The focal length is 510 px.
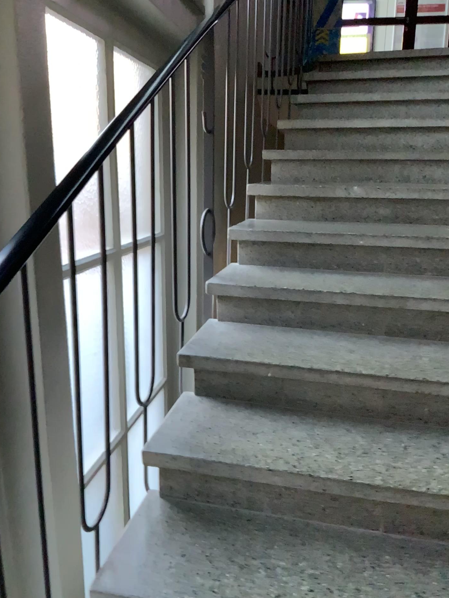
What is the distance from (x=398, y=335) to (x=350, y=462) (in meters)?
0.61

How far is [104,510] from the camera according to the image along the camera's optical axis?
5.25 ft

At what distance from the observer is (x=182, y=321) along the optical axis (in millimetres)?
3025

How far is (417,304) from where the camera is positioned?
1761 millimetres

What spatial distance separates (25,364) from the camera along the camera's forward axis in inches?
52.7

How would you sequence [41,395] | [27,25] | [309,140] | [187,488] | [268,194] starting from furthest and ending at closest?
1. [309,140]
2. [268,194]
3. [187,488]
4. [41,395]
5. [27,25]

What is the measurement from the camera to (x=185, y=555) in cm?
124

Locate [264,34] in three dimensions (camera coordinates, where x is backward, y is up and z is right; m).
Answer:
(-2.64, 1.38, 0.21)

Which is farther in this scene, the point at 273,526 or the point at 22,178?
the point at 273,526

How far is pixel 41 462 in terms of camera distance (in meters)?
1.26

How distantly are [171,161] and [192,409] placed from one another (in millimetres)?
1544

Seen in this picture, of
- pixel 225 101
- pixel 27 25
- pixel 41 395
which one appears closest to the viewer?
pixel 27 25

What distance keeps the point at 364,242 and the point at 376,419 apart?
2.66 feet

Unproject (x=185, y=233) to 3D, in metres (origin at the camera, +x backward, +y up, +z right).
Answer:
(-2.89, 0.38, -0.22)

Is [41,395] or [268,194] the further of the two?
[268,194]

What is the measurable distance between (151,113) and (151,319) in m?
1.06

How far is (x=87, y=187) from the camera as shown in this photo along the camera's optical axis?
1667 mm

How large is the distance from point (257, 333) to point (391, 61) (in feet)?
8.22

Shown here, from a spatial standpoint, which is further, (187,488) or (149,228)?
(149,228)

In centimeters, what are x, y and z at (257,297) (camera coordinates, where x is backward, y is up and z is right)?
(-189, 1, 12)

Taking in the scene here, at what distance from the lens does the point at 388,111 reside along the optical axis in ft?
9.56

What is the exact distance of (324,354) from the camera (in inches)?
65.3

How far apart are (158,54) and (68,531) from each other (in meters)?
1.97
